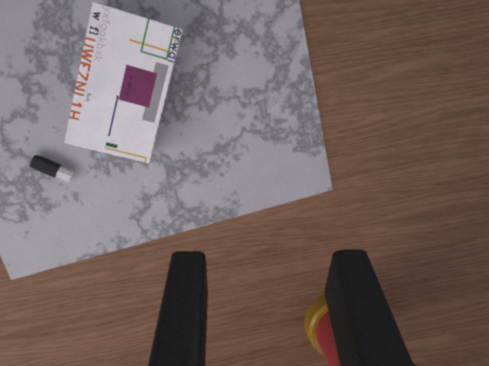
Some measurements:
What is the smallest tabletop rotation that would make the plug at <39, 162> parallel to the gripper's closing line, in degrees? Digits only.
28
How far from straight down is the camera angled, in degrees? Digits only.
20
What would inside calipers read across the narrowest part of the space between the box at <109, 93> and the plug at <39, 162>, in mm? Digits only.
35
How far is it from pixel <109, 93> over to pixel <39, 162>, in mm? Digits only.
113
